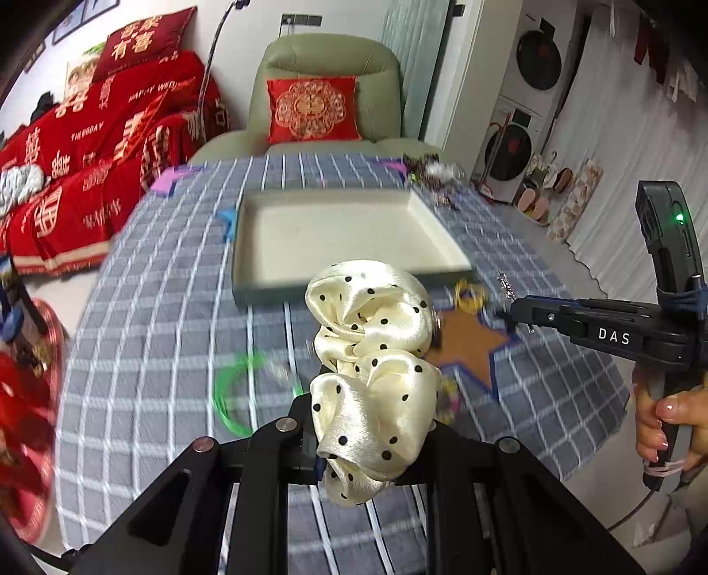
How far into the scene is the tray located at (248, 248), counting from the camera? [cm] Round it. Answer: 33
From the tray located at (248, 248), how far is the surface at (472, 298)? [cm] Round it. Answer: 30
If you measured straight from the surface at (413, 72) to the surface at (394, 502) with a ruler, what would you get? [cm] Round it. Answer: 164
If I'm looking through this camera, how far away is the surface at (213, 222)? [cm] Round it. Answer: 37
is the surface at (349, 179) behind the surface at (403, 230) depth-wise Answer: yes
depth of the surface at (394, 502)
[cm] Round it. Answer: 17
Please tell me the depth of the surface at (472, 298) as seen from the camera. [cm] Round it. Answer: 34
